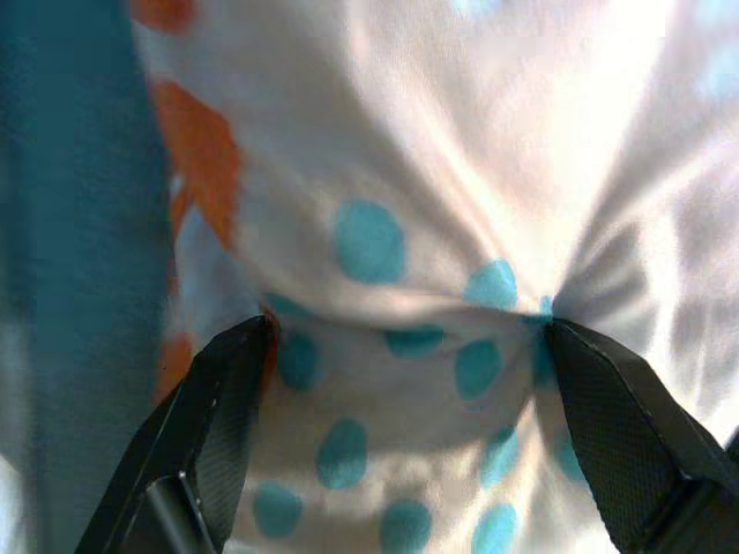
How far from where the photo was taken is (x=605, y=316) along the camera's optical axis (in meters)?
0.103

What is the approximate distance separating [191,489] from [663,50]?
11.2 cm

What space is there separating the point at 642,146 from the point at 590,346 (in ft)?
0.138

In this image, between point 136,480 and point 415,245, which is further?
point 415,245

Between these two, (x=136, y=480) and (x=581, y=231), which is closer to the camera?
(x=136, y=480)

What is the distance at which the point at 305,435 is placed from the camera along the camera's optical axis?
0.101 m

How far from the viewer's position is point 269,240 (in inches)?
3.50

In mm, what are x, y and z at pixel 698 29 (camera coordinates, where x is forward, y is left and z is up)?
(82, -57, 42)

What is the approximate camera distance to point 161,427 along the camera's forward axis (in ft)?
0.227

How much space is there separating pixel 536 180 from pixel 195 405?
0.079 metres

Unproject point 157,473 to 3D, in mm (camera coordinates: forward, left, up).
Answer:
(67, 30, -29)

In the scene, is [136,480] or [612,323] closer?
[136,480]

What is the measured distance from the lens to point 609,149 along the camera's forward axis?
9.6 cm

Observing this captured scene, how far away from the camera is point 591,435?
8.9 centimetres

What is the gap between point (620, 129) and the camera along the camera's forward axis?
0.095 meters

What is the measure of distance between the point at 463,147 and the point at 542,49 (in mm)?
20

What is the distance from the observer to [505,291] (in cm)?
9.4

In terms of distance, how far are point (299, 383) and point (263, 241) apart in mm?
33

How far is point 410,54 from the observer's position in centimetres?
7.4

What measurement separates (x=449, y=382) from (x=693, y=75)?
7.5 centimetres

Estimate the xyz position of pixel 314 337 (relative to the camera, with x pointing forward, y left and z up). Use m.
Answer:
(0.098, 0.012, -0.014)
